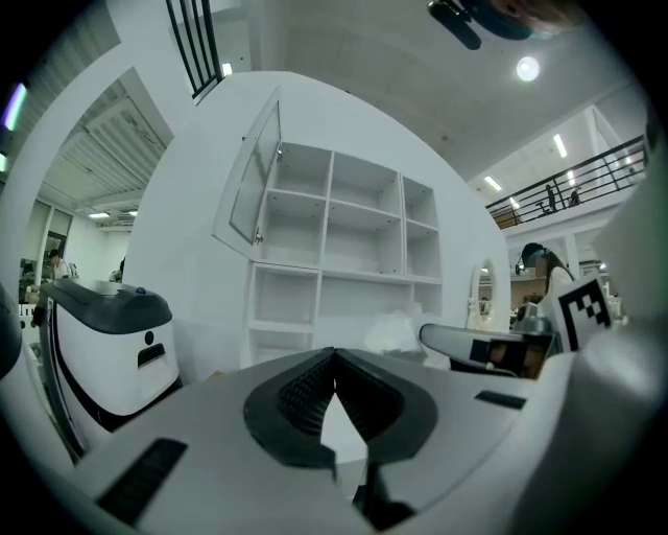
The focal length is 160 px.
Q1. ok so the spot at (x=248, y=359) and the spot at (x=233, y=208), which one is further away from the camera in this shot
Format: JSON
A1. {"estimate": "spot at (x=248, y=359)"}

Q2. Along the viewing direction, how far away is the spot at (x=410, y=135)? Measure in cm. Format: JSON
A2. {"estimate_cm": 129.6}

Q3. Compared with the spot at (x=340, y=122), is the spot at (x=241, y=362) closer to the camera? Format: JSON
A3. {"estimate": true}

Q4. Say the depth of the spot at (x=433, y=176). Measure in cm. Format: JSON
A4. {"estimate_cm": 125.0}

Q5. Checking: how far is the spot at (x=273, y=347) from my camera right now? Measure in cm. Format: JSON
A5. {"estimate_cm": 77.4}

Q6. If I drew a straight line from the spot at (x=273, y=347) to the spot at (x=410, y=135), how long would it be? Measure in cm. Format: JSON
A6. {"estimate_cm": 226.6}

